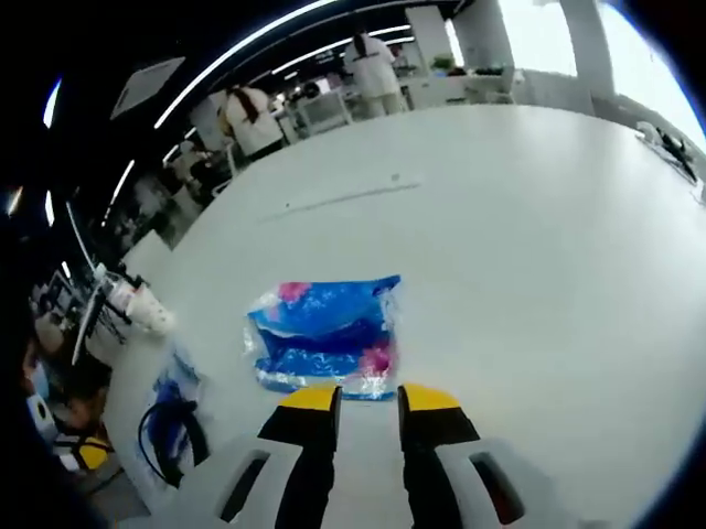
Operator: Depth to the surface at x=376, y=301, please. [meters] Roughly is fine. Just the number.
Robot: 0.16
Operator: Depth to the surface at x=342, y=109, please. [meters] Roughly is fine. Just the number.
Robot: 2.00
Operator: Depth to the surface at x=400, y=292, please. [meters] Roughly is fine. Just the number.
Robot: 0.21
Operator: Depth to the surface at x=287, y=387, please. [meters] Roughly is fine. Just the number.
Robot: 0.17
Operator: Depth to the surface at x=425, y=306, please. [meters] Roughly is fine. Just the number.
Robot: 0.19
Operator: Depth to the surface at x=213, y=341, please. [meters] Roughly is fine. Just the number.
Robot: 0.24
